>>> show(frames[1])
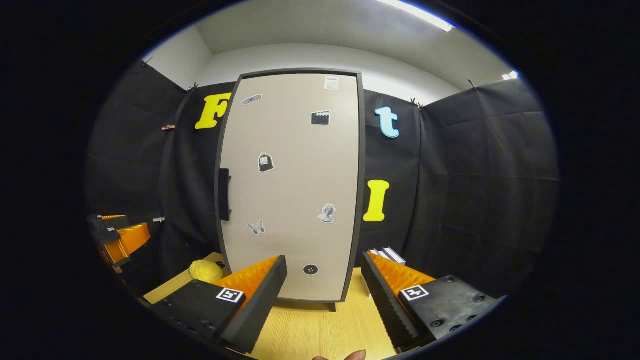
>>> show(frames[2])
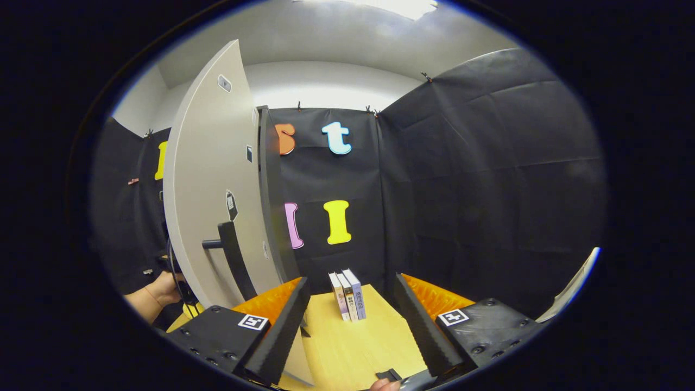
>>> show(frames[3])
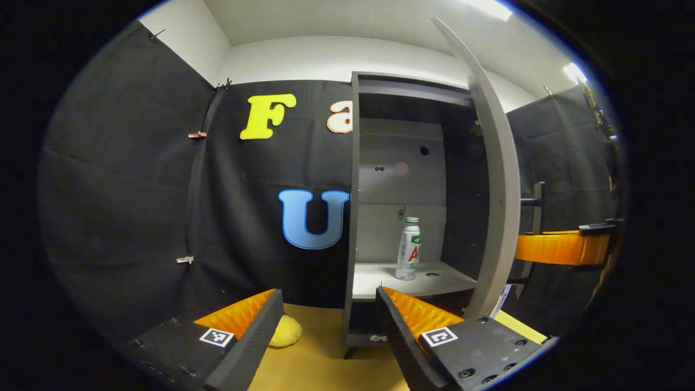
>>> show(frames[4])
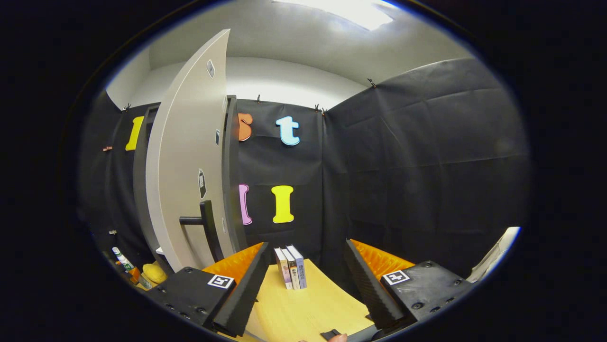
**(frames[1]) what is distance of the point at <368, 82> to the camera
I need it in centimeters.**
94.4 centimeters

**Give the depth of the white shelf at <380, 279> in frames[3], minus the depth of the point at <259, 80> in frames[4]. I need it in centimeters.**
-52.5 centimeters

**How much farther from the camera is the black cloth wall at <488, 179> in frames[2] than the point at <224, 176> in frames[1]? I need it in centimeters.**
13.8 centimeters

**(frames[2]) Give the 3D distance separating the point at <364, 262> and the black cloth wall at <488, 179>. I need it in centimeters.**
83.2 centimeters

